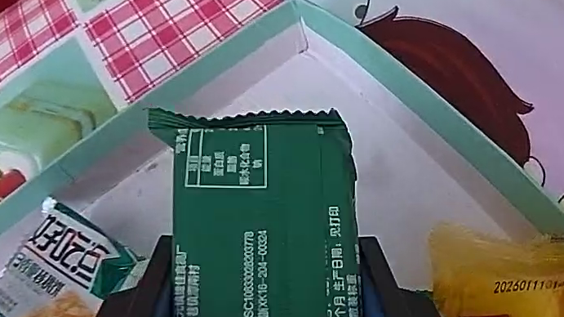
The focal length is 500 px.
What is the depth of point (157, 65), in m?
0.252
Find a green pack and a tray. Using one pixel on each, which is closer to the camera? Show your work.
Green pack: pixel (266, 261), depth ≈ 10.4 cm
Tray: pixel (494, 158), depth ≈ 15.3 cm
Comparison: 10.4 < 15.3
Closer to the camera: green pack
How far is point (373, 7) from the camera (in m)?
0.233
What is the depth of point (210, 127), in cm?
12.2
